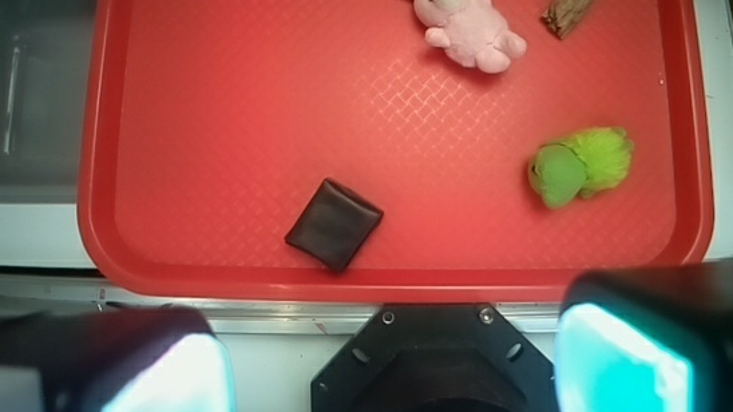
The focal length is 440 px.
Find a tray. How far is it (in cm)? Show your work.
Position in the image: (258, 98)
Edge pixels: (90, 83), (700, 78)
Apparent span = √((700 - 90)² + (83 - 78)²) = 610 px
Actual span ≈ 41.4 cm
Distance from the camera = focal length · actual span / apparent span = 440 · 41.4 / 610 = 29.9 cm
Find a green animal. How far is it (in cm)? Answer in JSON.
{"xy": [578, 166], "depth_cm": 26.9}
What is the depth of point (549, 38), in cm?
30.9
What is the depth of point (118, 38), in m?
0.30
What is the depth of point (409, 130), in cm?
29.8
